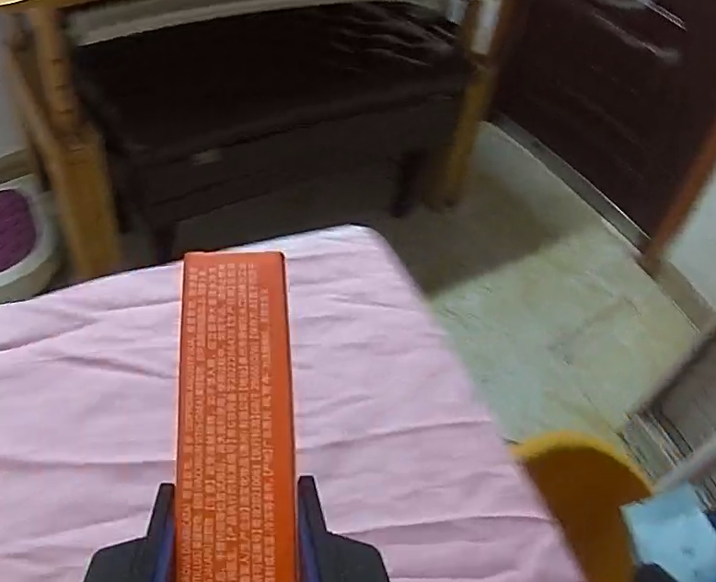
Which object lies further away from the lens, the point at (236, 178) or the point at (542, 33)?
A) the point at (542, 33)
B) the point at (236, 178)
A) the point at (542, 33)
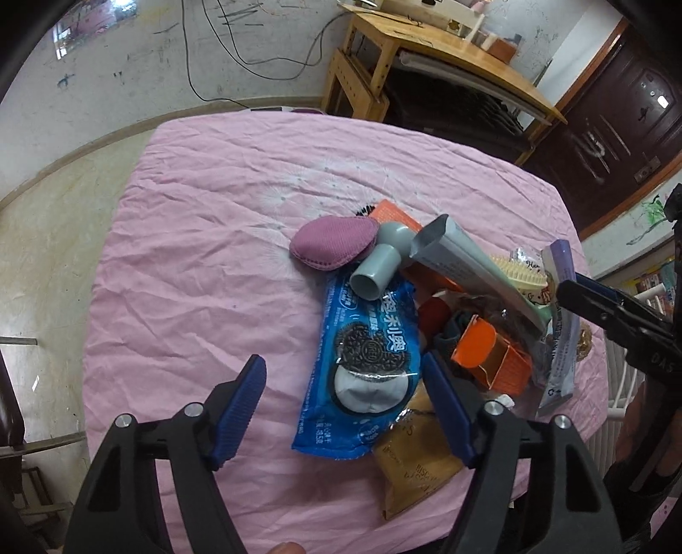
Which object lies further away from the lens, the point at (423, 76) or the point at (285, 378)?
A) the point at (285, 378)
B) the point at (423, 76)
B) the point at (423, 76)
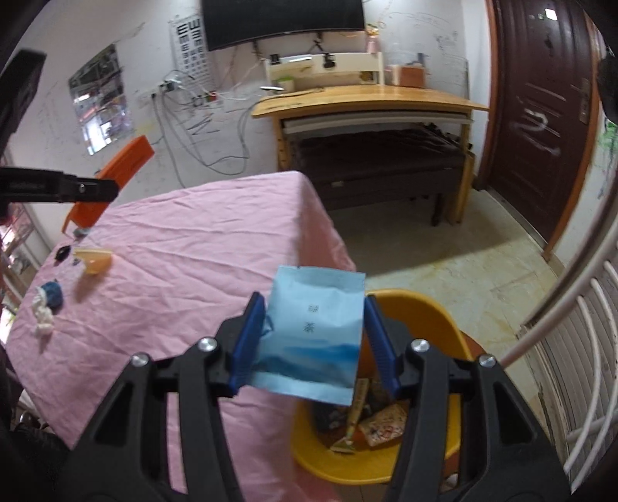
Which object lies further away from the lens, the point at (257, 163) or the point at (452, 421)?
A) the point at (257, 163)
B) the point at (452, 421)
A) the point at (257, 163)
